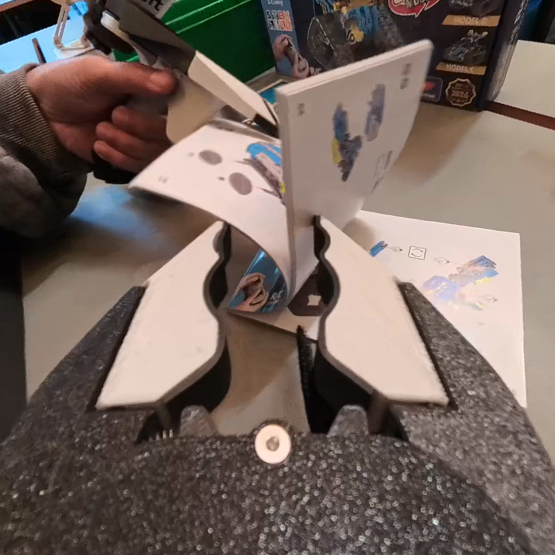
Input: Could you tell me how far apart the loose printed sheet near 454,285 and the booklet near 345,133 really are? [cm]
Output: 13.9
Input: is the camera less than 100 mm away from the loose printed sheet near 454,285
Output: No.
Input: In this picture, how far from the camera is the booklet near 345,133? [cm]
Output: 13.2
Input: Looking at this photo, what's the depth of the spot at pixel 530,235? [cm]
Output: 22.0
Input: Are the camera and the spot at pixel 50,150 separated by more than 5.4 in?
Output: Yes.
